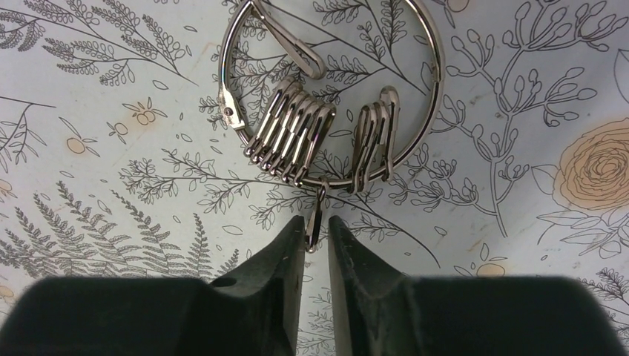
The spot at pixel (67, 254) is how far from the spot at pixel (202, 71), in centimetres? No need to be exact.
I'd say 15 cm.

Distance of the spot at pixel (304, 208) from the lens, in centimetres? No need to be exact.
The depth is 15 cm.

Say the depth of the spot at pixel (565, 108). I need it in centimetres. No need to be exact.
12 cm, roughly.

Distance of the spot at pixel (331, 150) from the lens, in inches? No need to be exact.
5 in.

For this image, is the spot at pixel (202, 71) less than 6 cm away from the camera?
nope

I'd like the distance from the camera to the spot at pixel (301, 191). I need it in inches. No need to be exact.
Its depth is about 6 in.

